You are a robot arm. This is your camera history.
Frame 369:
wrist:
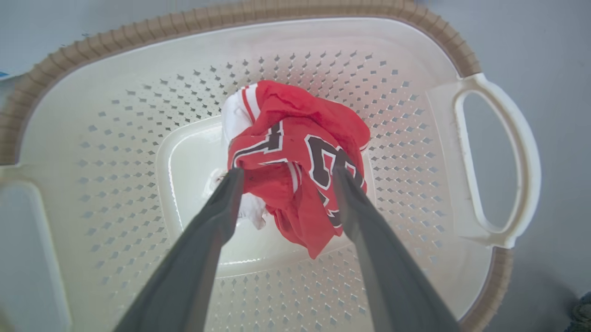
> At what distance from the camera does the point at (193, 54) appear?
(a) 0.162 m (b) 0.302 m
a
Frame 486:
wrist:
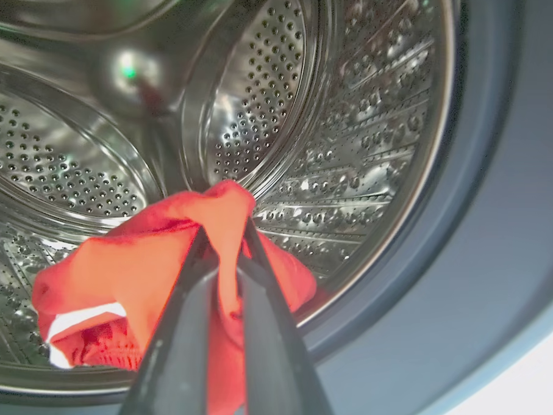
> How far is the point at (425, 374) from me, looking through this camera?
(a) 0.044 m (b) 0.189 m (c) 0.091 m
b
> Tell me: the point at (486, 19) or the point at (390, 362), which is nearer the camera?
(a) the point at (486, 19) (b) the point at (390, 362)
a
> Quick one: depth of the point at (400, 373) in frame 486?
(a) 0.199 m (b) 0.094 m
a
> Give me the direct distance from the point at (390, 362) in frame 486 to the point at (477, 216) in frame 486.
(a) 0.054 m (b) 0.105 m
b
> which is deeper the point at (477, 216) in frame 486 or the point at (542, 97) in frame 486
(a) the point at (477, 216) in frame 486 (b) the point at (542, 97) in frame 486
a
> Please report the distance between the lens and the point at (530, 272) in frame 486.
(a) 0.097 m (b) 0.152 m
b
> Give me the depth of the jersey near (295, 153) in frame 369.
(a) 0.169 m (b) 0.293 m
a
